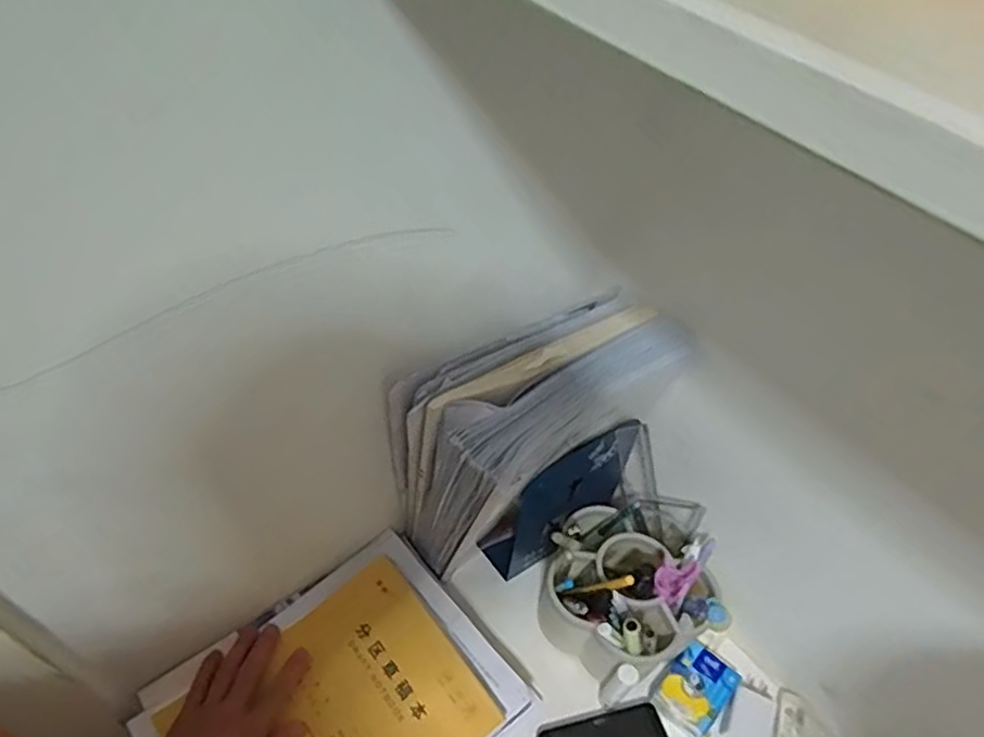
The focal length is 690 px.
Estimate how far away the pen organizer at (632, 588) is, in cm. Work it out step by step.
Opposite edges: (637, 498), (638, 695)
Physical span ~ 18.6 cm
Apparent span = sqrt((638 - 637)**2 + (695 - 498)**2) = 197 px
Distance = focal length * physical span / apparent span = 690 * 18.6 / 197 = 65.1 cm
